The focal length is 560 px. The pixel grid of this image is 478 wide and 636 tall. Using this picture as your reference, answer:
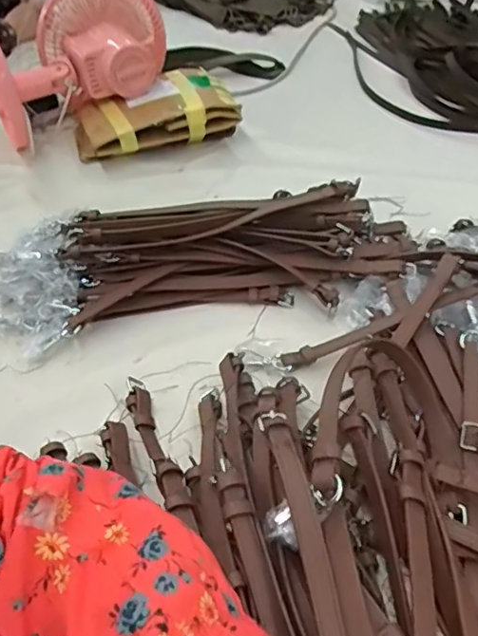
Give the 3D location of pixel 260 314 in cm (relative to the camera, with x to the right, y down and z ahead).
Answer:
(2.3, -0.3, 60.6)

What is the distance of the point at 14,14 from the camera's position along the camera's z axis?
1.25 metres

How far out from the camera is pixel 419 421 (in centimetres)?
46.0

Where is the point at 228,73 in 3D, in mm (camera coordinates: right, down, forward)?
(-20, -467, 1083)

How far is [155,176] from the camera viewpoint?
2.704 ft

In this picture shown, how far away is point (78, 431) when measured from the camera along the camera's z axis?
0.49 meters

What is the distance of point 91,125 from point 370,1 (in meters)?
0.88

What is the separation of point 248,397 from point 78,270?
0.24m

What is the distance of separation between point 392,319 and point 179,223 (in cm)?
25.1

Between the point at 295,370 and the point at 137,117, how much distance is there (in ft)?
1.61

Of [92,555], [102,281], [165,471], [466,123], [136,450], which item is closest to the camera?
[92,555]

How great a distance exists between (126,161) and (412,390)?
1.923 feet

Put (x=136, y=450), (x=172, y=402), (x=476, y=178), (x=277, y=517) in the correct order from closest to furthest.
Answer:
(x=277, y=517) < (x=136, y=450) < (x=172, y=402) < (x=476, y=178)

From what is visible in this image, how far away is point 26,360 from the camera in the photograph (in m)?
0.55

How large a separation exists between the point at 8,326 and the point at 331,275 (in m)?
0.34

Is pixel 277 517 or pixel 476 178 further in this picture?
pixel 476 178

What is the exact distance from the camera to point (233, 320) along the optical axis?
1.948 ft

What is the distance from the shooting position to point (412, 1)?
1.35 meters

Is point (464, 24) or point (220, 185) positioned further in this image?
point (464, 24)

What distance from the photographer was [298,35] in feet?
4.11

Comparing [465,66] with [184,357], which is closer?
[184,357]

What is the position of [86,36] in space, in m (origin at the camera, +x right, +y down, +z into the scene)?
(-0.238, -0.437, 0.876)

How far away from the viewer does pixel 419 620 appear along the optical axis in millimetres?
320
